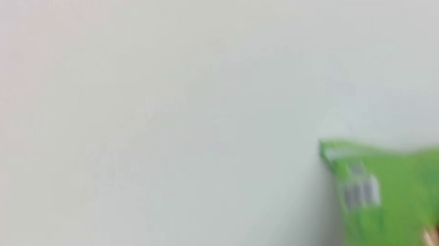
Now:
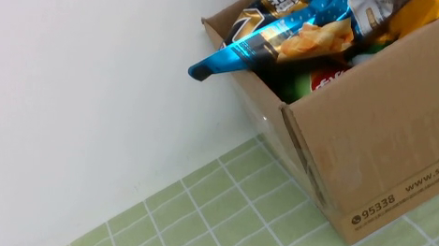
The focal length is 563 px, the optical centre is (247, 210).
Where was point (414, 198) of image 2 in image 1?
out of view
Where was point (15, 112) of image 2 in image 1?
out of view
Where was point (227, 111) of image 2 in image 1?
out of view
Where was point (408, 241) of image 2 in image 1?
out of view
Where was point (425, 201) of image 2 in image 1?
out of view
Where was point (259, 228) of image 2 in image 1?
out of view
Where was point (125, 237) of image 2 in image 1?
out of view
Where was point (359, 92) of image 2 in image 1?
out of view
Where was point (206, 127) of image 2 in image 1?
out of view
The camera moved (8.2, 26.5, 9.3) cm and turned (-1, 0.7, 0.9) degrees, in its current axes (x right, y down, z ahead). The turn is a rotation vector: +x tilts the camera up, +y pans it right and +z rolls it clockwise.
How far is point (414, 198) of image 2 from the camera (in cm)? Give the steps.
Same point in image 1: out of view, so can't triangulate
Depth by eye ≈ 47.3 cm
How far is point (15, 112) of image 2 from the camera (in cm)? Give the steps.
Same point in image 1: out of view, so can't triangulate
Depth by eye ≈ 53.9 cm
